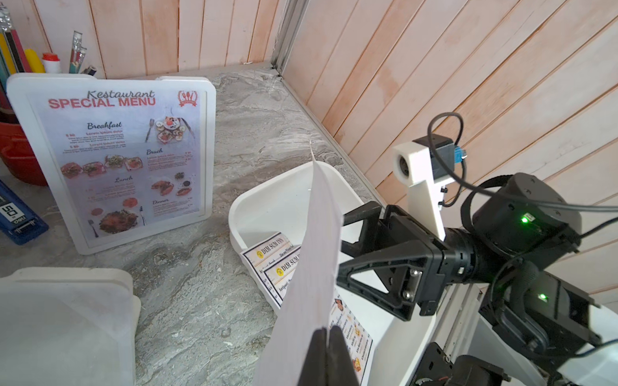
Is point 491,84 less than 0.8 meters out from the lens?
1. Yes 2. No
1
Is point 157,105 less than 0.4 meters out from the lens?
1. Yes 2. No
1
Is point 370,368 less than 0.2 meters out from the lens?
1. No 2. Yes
1
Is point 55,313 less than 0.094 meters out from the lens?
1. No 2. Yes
1
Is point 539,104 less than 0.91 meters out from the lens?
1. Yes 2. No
1
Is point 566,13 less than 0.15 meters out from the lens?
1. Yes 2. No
2
